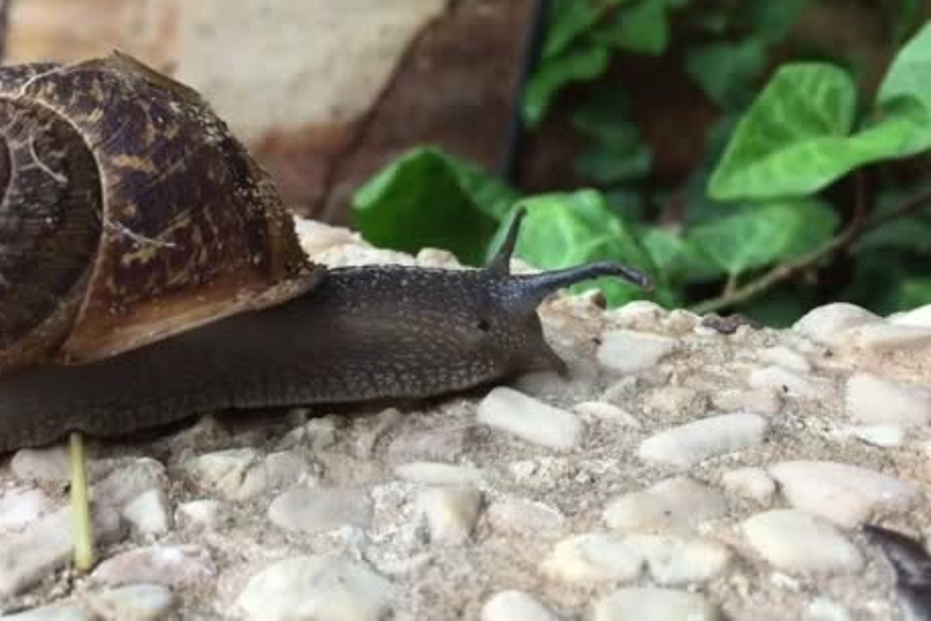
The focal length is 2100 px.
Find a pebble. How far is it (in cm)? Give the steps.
Position in the image: (635, 559)
Edges: (542, 563), (731, 559)
Span in the image = sqrt((731 - 542)^2 + (563 - 559)^2) = 189 px
True span: about 1.2 cm
Distance = focal length * true span / span in the image = 2100 * 1.2 / 189 = 13.3 cm
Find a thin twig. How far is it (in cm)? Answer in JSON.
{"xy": [82, 506], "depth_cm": 13.6}
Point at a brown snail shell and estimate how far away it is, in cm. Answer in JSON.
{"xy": [53, 220], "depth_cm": 14.1}
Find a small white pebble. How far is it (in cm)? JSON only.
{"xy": [842, 490], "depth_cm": 13.6}
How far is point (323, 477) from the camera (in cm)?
14.3
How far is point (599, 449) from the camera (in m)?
0.145
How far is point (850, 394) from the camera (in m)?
0.151
